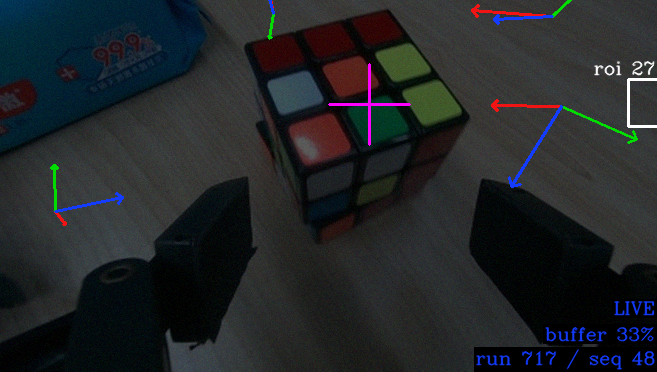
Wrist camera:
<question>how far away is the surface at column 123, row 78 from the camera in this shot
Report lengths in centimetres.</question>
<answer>Approx. 15.7 centimetres.</answer>
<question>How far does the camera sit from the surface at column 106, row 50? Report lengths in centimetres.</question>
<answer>Approx. 14.4 centimetres.</answer>
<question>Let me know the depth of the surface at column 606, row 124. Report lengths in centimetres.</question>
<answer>Approx. 17.0 centimetres.</answer>
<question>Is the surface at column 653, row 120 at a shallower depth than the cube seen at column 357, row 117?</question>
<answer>No.</answer>
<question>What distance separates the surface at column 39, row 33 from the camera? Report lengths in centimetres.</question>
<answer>Approx. 12.4 centimetres.</answer>
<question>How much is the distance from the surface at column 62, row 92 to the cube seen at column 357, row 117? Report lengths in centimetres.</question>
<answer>Approx. 13.3 centimetres.</answer>
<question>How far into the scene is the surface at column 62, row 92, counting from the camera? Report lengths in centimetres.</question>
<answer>Approx. 14.5 centimetres.</answer>
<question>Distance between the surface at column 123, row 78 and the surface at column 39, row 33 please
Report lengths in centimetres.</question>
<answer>Approx. 3.5 centimetres.</answer>
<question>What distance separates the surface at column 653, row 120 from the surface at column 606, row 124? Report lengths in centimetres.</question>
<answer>Approx. 2.5 centimetres.</answer>
